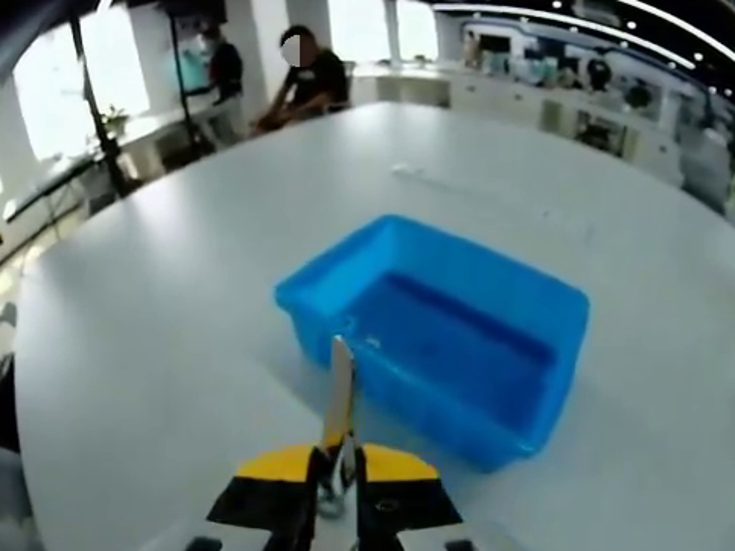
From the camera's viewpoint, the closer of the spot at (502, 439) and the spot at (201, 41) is the spot at (502, 439).
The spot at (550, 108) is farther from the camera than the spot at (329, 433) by 5.9 ft.
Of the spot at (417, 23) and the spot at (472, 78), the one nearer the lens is the spot at (472, 78).
